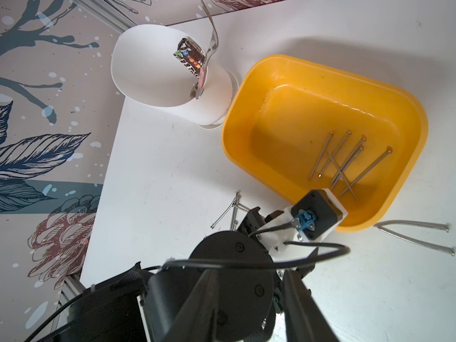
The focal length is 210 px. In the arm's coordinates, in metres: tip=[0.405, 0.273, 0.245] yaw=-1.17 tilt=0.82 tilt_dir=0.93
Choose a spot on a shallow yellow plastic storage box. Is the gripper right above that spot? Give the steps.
Shallow yellow plastic storage box: pixel (298, 100)
Where the gripper would land: (326, 234)
Error right in the image ≈ -0.028 m
Error up in the image ≈ 0.195 m
Image right, in the arm's axes = (cos(yaw), sin(yaw)) = (cos(-1.17), sin(-1.17)) = (0.390, -0.921)
Image up, in the arm's axes = (-sin(yaw), cos(yaw)) = (0.921, 0.390)
Move = error right × image right + error up × image up = -0.028 × (0.390, -0.921) + 0.195 × (0.921, 0.390) = (0.169, 0.102) m
Target = tip + move = (0.405, 0.273) + (0.169, 0.102) = (0.574, 0.375) m
Length of the move = √(0.169² + 0.102²) = 0.197 m
Lined up (within 0.02 m)? 0.197 ≥ 0.02, so no
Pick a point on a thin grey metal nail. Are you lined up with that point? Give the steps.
Thin grey metal nail: pixel (331, 132)
Where the gripper would land: (326, 234)
Error right in the image ≈ 0.018 m
Error up in the image ≈ 0.138 m
Image right, in the arm's axes = (cos(yaw), sin(yaw)) = (cos(-1.17), sin(-1.17)) = (0.390, -0.921)
Image up, in the arm's axes = (-sin(yaw), cos(yaw)) = (0.921, 0.390)
Move = error right × image right + error up × image up = 0.018 × (0.390, -0.921) + 0.138 × (0.921, 0.390) = (0.134, 0.037) m
Target = tip + move = (0.405, 0.273) + (0.134, 0.037) = (0.539, 0.310) m
Length of the move = √(0.134² + 0.037²) = 0.139 m
Lined up (within 0.02 m)? 0.139 ≥ 0.02, so no
